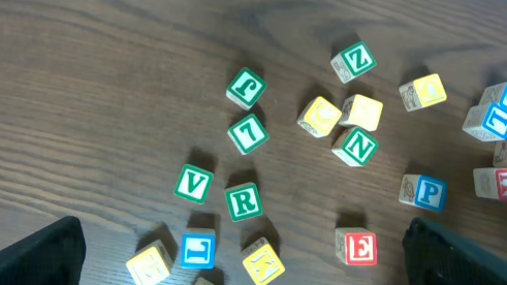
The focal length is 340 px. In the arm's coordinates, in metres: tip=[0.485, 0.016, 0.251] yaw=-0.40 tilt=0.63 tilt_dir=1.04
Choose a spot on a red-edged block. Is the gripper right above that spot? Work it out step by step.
Red-edged block: at (356, 252)
Spot straight below the gripper: (215, 192)
Gap right in the picture ≈ 0.135 m
Gap up in the picture ≈ -0.054 m
Picture right, in the arm's axes = (cos(yaw), sin(yaw)) = (cos(-0.40), sin(-0.40)) = (0.921, -0.389)
Picture up, in the arm's axes = (-sin(yaw), cos(yaw)) = (0.389, 0.921)
Move = gap right · picture right + gap up · picture up = 0.135 · (0.921, -0.389) + (-0.054) · (0.389, 0.921) = (0.103, -0.102) m
Goal = tip + move = (0.485, 0.016) + (0.103, -0.102) = (0.588, -0.086) m
Length of the move = √(0.103² + (-0.102)²) = 0.145 m
Lined up (within 0.02 m)? 0.145 ≥ 0.02, so no
